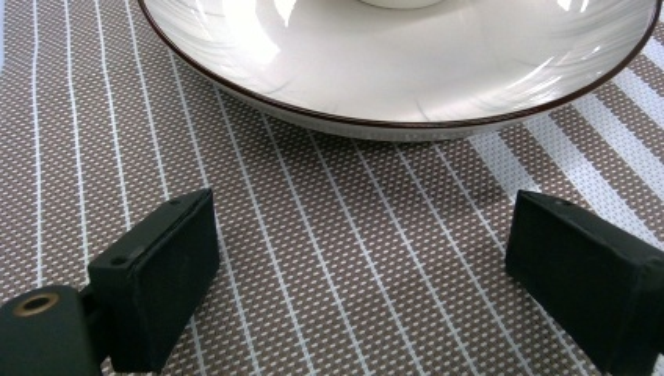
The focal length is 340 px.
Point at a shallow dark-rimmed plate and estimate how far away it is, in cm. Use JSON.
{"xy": [392, 71], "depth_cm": 12.5}
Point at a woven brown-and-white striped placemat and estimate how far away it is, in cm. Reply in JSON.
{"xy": [313, 235], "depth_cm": 10.2}
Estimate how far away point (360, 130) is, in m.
0.086
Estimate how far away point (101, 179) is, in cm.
11.1
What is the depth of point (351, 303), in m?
0.093
